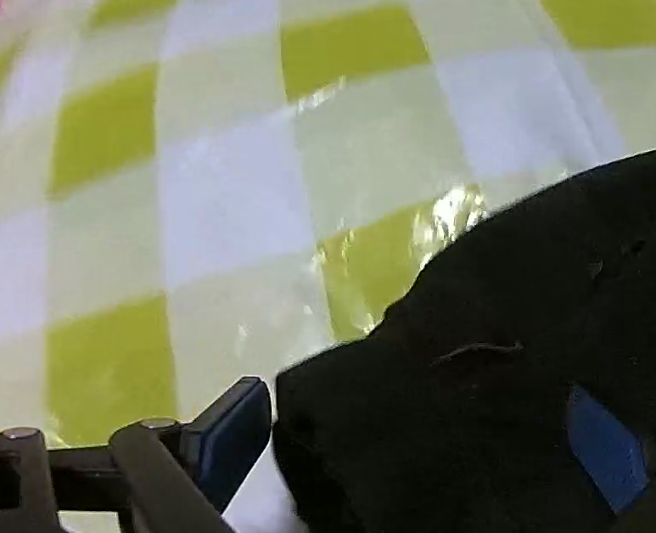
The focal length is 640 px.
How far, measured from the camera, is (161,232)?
23.2 cm

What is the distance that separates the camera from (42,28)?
34.2cm

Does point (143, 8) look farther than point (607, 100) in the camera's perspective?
Yes

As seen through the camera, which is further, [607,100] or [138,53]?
[138,53]

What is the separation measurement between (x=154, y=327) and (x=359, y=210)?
82 mm

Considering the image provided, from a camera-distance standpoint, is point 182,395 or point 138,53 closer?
point 182,395

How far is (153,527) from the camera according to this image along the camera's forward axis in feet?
0.245

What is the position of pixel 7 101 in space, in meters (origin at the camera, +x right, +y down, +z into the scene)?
(-0.181, -0.088, 0.309)

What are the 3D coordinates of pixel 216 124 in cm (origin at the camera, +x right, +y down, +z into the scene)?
(-4.5, -5.6, 24.6)

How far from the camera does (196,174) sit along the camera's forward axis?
0.781ft

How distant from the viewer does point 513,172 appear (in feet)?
0.639

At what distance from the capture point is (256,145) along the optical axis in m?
0.234

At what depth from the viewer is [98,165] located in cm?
25.9

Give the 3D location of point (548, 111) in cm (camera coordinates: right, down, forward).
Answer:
(7.6, -5.4, 20.6)

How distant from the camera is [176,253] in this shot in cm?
22.6

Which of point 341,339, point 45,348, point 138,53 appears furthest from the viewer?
point 138,53

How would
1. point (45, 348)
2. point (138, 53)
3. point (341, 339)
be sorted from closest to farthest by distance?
1. point (341, 339)
2. point (45, 348)
3. point (138, 53)

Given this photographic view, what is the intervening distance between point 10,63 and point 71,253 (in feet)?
0.562

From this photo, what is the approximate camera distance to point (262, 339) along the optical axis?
199 mm

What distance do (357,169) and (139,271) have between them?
0.089 m

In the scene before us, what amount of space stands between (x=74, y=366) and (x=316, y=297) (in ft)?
0.322

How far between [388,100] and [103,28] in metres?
0.185

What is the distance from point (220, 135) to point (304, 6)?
0.082 metres
